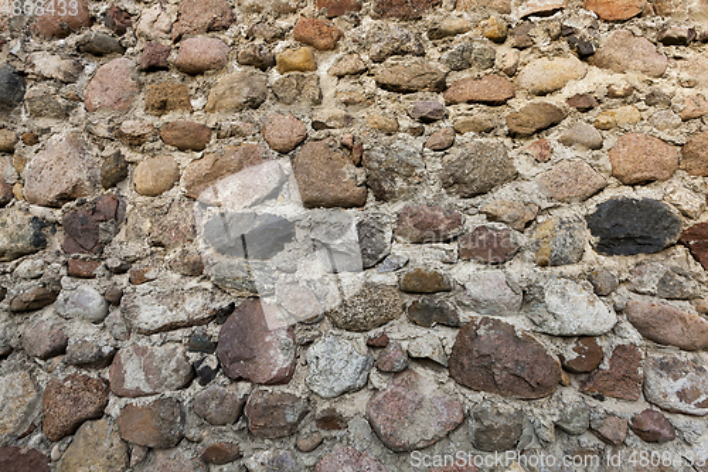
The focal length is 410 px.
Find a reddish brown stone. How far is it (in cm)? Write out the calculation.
Pixel: (503, 360)
Edge pixels: (455, 343), (560, 380)
Span in the image = sqrt((560 - 455)^2 + (380 - 343)^2) = 111 px
Actual span ≈ 34.3 cm
Depth = focal length * actual span / span in the image = 410 * 34.3 / 111 = 126.7 cm
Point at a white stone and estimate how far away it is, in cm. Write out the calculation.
Pixel: (336, 367)
Edge pixels: (307, 363), (368, 372)
Span in the image = sqrt((368 - 307)^2 + (372 - 363)^2) = 62 px
Actual span ≈ 19.8 cm
Depth = focal length * actual span / span in the image = 410 * 19.8 / 62 = 130.9 cm
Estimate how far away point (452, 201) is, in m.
1.375
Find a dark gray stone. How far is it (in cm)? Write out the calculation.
Pixel: (633, 227)
Edge pixels: (588, 226), (680, 226)
Span in the image = 680 - 588 = 92 px
Actual span ≈ 28.8 cm
Depth = focal length * actual span / span in the image = 410 * 28.8 / 92 = 128.3 cm
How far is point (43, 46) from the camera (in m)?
1.565
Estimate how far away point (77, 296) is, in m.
1.455
